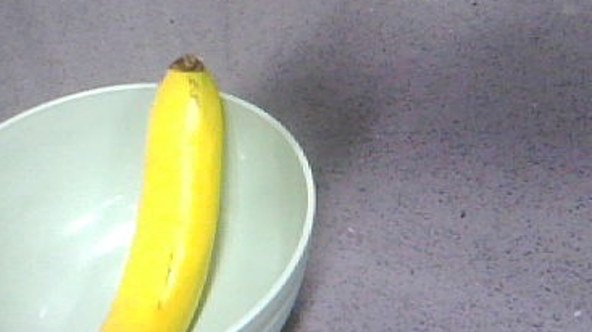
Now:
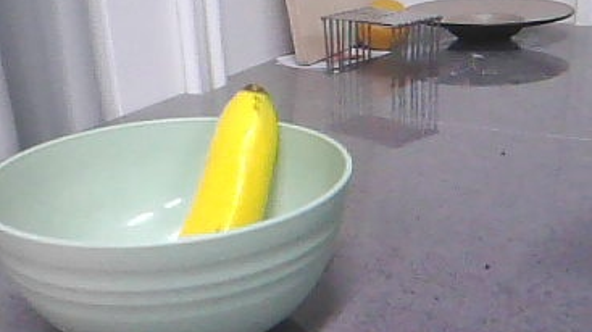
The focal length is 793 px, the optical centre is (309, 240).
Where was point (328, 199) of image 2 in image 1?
[296, 275]
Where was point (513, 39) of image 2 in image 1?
out of view
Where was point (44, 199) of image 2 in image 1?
out of view
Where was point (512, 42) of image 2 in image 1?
out of view
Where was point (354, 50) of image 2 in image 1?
out of view
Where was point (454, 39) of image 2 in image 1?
out of view
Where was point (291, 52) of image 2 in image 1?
out of view
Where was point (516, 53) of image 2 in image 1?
out of view
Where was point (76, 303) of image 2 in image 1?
out of view
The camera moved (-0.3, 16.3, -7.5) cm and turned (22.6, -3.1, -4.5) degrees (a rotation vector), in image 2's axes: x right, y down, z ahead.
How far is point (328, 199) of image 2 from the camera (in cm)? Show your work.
Same point in image 1: (296, 275)
Lens distortion: small
Corrected for the turn = (296, 275) rotated by (-22.6, 3.1, 4.5) degrees = (324, 612)
Disparity in y = 612 − 199 = 413 px
Pixels from centre = 612 − 240 = 372 px
Depth = (focal length × move down − pixels from centre × move ahead) ÷ disparity = (793 × 16.3 − 372 × (-7.5)) ÷ 413 = (12925.9 − (-2790)) ÷ 413 = 15715.9 ÷ 413 = 38.1 cm
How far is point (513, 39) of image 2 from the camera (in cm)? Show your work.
Same point in image 1: out of view, so can't triangulate
Estimated depth ≈ 121.9 cm
